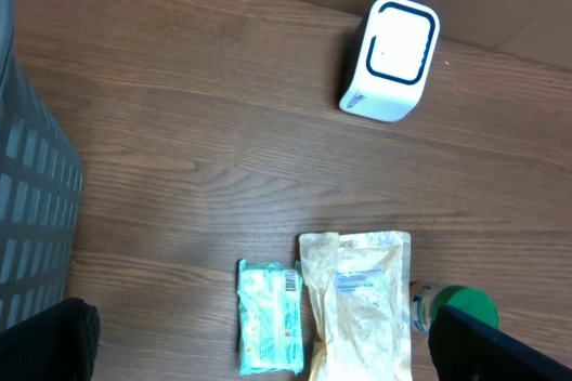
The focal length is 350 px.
Tapping the teal packet seen at (x=271, y=281) on its left side as the camera sees it: will that move the teal packet seen at (x=271, y=281) away from the white barcode scanner? no
Which side of the photo is the white barcode scanner not on, left or right? left
On which side of the beige pouch, right or left as the camera sees it, should a brace go so it doesn't tip when the gripper pushes it sideways? right
